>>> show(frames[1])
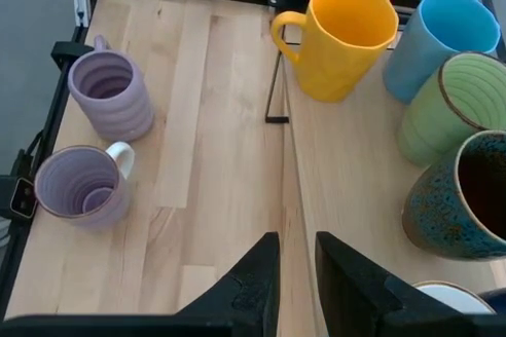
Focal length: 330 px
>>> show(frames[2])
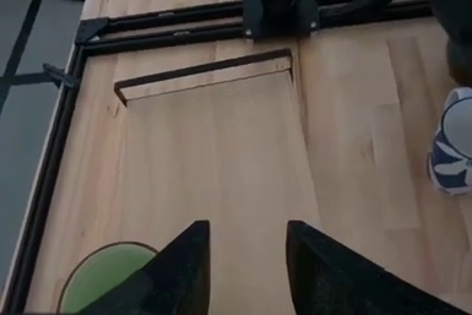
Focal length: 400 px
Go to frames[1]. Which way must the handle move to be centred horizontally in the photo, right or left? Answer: right
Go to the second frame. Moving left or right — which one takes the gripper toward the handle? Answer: right
